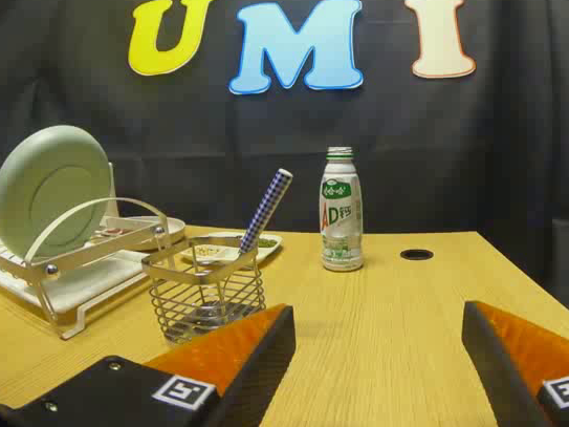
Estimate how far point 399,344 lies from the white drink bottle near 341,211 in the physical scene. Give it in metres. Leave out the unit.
0.250
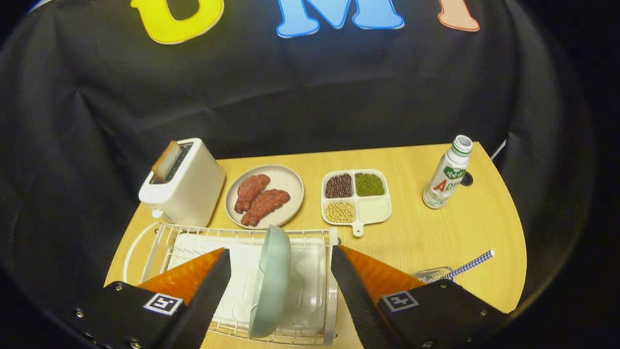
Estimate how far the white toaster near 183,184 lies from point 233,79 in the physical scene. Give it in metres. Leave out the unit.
0.371
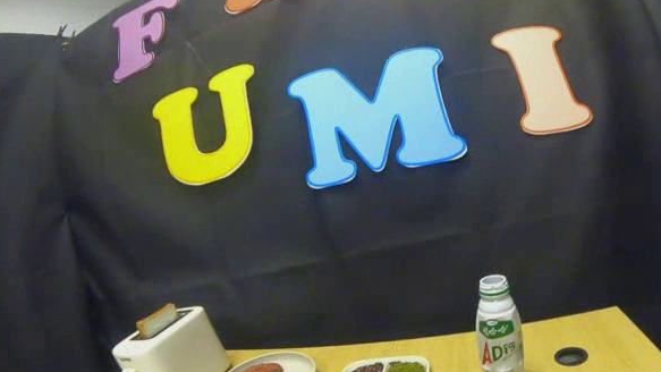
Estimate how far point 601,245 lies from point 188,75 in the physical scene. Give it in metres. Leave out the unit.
1.123
